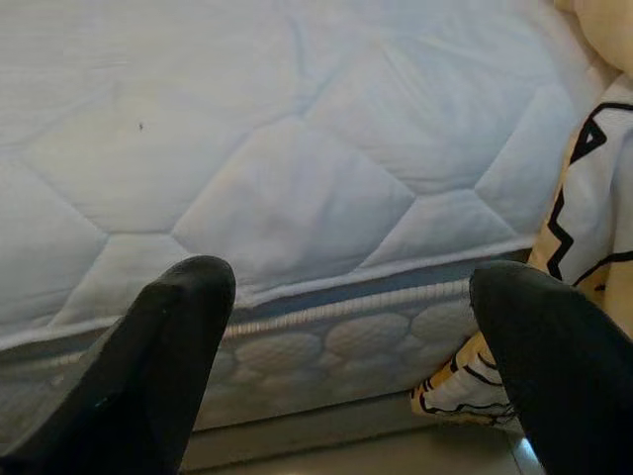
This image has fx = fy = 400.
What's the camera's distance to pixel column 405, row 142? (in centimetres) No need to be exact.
~26 centimetres
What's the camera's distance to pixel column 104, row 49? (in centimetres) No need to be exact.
~32 centimetres
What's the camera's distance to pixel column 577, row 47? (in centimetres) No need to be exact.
~28 centimetres
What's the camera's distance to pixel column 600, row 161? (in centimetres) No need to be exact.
~24 centimetres
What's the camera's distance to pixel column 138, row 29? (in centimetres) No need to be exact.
~33 centimetres
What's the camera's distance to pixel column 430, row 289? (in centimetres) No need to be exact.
~28 centimetres
